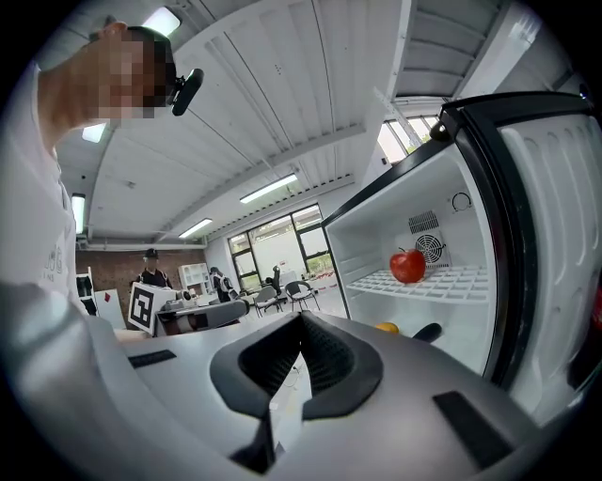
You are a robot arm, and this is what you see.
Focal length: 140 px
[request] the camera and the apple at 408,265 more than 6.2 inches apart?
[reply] Yes.
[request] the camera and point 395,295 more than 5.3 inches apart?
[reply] Yes.
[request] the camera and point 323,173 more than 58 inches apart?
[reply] Yes.
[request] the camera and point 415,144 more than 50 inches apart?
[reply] No.
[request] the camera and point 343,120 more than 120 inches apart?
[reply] No.
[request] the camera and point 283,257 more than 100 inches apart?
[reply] Yes.
